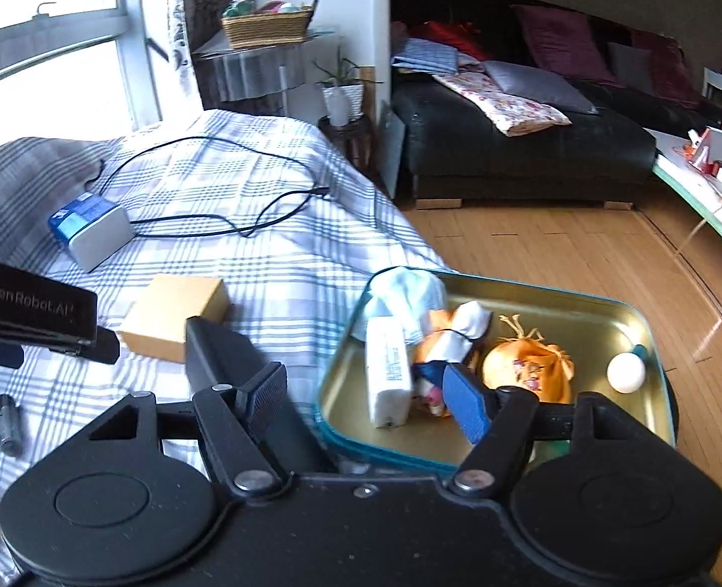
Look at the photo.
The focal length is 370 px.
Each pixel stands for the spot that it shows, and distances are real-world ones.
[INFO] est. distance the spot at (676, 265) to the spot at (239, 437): 58 inches
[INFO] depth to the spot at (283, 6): 30 inches
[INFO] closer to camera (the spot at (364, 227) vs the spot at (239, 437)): the spot at (239, 437)
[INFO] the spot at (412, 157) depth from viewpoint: 42 inches
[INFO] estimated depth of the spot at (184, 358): 11 inches
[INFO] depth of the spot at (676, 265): 39 inches
